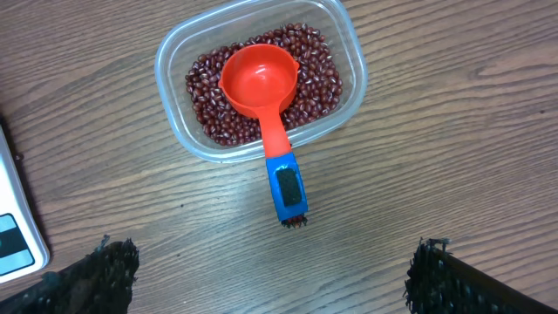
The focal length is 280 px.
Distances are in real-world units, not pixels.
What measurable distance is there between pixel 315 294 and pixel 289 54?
9.33 inches

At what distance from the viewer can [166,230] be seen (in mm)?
288

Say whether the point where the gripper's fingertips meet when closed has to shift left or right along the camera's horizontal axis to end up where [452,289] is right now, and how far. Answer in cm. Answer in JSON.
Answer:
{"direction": "right", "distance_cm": 4.9}

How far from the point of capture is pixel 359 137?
0.949 ft

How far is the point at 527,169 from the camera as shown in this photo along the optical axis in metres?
0.290

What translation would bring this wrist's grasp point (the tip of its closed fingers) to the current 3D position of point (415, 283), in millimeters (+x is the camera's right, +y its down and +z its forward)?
(49, 10, 4)

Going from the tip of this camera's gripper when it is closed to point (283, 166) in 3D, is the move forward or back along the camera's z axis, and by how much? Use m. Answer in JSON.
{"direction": "forward", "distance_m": 0.109}

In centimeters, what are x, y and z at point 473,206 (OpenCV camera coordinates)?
(20.3, 5.2, 28.9)

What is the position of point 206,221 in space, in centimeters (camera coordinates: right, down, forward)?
(-7.2, 6.7, 28.8)

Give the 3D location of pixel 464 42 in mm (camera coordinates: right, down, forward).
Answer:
(194, -118, 291)

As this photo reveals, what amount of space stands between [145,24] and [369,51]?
0.232 m

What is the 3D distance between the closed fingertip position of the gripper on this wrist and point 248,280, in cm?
21.6

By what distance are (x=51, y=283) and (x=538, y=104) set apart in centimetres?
40.2

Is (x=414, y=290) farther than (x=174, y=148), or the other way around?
(x=174, y=148)

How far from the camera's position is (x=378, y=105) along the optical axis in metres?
0.290

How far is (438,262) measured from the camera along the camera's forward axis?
8.4cm

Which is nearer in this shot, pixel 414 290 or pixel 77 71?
pixel 414 290

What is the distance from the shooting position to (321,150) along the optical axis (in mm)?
289

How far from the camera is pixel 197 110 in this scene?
0.835ft

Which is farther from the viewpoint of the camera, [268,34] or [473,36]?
[473,36]

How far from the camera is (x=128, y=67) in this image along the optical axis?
0.289m

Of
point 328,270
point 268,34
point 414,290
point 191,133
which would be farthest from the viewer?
point 328,270

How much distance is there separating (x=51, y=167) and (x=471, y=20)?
0.460 meters

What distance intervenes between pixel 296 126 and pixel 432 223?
175mm

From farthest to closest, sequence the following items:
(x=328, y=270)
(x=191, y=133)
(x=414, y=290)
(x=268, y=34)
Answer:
(x=328, y=270)
(x=268, y=34)
(x=191, y=133)
(x=414, y=290)

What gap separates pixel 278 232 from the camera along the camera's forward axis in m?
0.289
